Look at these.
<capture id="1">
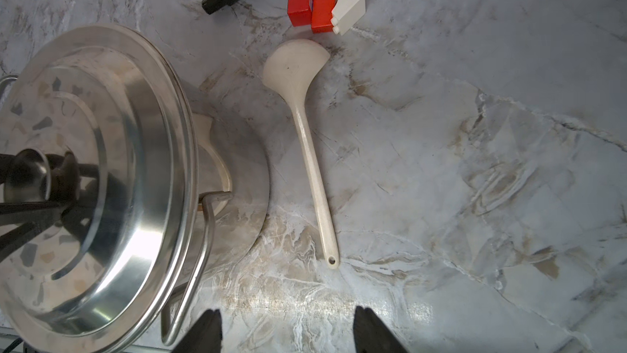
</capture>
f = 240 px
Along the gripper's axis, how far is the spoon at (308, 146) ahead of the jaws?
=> 9.1 inches
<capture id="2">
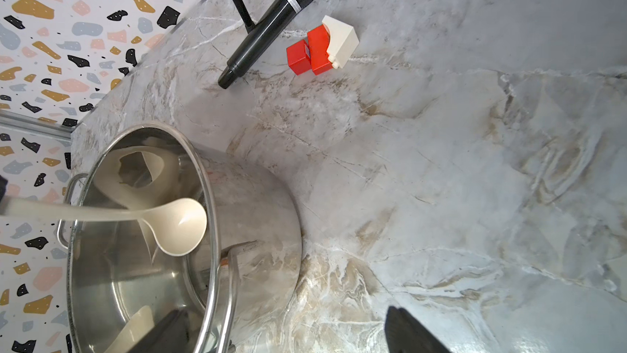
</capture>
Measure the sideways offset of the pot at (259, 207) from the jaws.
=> 1.3 inches left
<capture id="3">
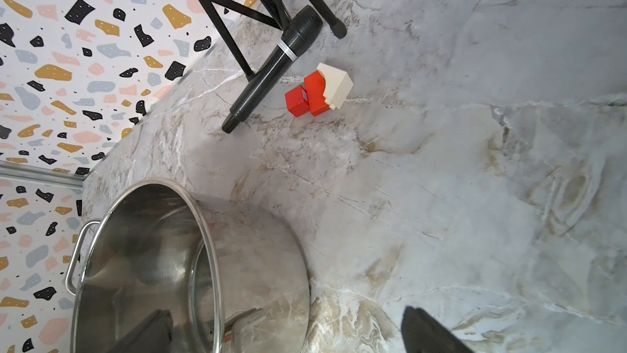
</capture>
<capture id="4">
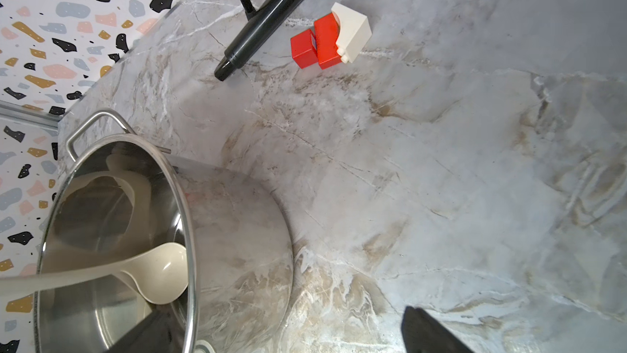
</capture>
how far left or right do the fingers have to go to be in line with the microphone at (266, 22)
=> 1.4 inches left
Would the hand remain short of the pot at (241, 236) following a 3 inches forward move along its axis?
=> Yes
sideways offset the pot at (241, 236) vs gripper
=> 1.8 inches left
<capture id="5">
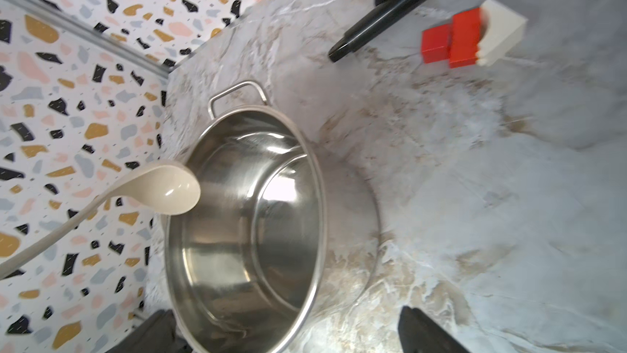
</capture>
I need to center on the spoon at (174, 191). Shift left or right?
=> Left
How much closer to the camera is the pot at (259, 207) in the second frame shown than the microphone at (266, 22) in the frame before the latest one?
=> 3.5 inches
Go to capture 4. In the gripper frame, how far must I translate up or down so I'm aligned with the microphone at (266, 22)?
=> 4.8 inches up
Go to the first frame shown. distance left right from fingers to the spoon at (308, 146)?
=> 0.8 inches right
